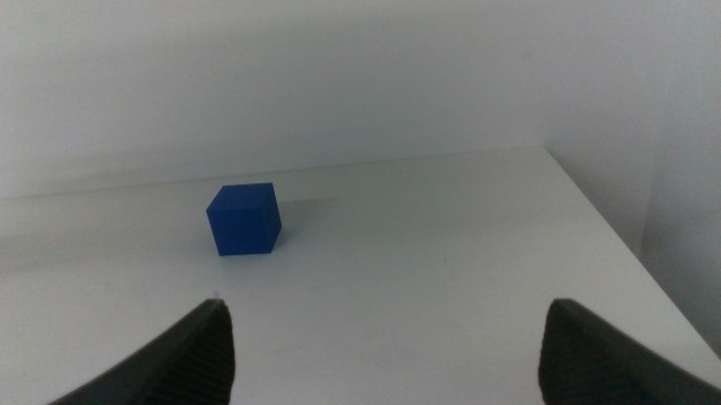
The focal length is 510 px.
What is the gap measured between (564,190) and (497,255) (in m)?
0.153

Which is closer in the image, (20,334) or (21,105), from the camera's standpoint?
(20,334)

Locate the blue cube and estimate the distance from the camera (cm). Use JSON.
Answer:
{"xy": [243, 219], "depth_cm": 46.7}

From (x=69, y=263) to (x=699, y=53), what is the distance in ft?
2.263

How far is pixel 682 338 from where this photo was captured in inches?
13.46

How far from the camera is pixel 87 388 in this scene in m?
0.078

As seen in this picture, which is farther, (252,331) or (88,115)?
(88,115)

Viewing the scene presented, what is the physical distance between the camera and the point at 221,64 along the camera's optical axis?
1.994 feet

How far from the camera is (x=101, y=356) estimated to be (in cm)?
38.0

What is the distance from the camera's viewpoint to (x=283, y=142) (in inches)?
25.84

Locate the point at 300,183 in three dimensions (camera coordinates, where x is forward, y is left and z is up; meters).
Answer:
(0.624, 0.074, 0.021)

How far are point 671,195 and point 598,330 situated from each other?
0.620 metres

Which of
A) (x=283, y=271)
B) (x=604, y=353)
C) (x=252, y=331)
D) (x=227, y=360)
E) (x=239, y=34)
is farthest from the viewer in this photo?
(x=239, y=34)

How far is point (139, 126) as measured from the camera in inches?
25.35

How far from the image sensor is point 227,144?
657 mm

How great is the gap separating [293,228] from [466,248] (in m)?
0.177

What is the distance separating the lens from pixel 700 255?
56.6 cm

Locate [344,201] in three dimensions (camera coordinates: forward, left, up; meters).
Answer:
(0.570, 0.019, -0.001)
